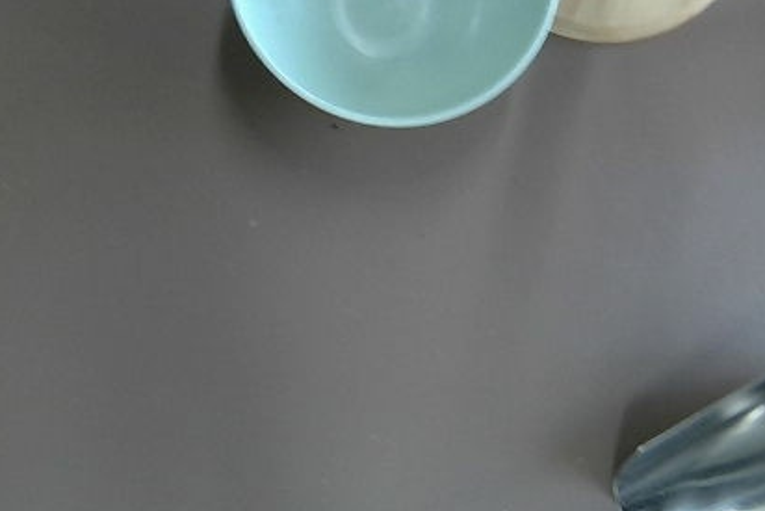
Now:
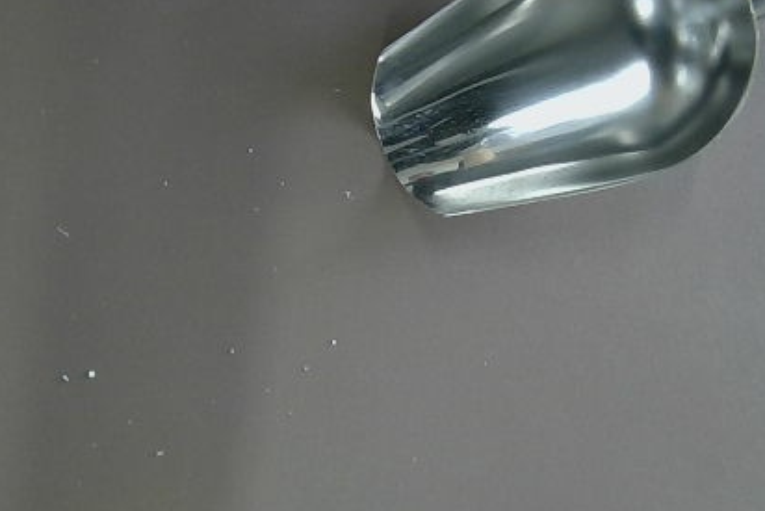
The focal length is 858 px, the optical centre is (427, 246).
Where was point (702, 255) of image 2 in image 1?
out of view
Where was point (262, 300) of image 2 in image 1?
out of view
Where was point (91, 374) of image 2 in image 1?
out of view
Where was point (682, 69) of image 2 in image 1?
out of view
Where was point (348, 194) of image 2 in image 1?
out of view
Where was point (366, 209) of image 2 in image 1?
out of view
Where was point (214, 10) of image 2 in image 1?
[478, 393]
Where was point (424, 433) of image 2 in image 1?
out of view
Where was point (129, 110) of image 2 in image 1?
[401, 480]
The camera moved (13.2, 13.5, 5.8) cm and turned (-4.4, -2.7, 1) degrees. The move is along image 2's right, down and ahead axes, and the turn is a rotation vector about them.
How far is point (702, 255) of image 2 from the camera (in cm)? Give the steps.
In image 1: out of view, so can't triangulate
Depth by eye ≈ 36.8 cm
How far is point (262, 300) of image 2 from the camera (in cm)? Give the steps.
In image 1: out of view, so can't triangulate
Depth by eye ≈ 36.2 cm
